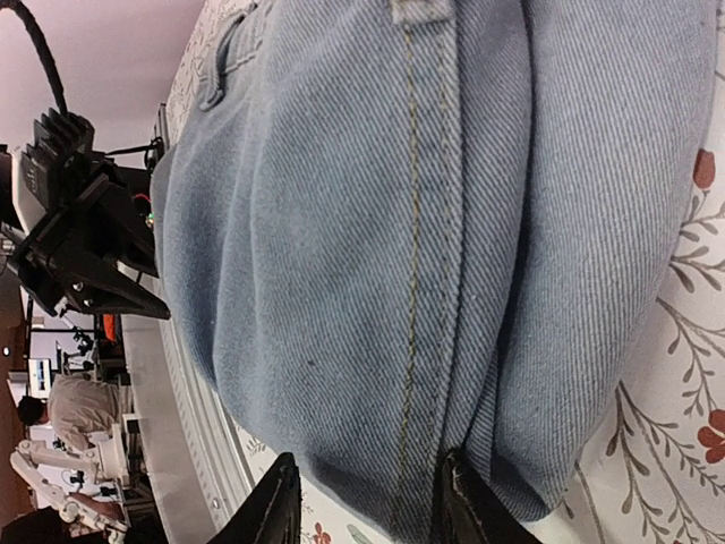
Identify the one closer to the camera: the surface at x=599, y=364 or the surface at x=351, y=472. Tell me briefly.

The surface at x=599, y=364, it seems.

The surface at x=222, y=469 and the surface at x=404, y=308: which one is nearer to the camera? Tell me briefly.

The surface at x=404, y=308, I think.

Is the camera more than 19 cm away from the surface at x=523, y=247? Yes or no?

no

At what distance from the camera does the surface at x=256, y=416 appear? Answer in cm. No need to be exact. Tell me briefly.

That's 11 cm.

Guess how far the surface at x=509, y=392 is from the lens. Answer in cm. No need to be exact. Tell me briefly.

It's about 8 cm away.

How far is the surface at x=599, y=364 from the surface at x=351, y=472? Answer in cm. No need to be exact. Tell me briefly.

Somewhere around 7 cm.

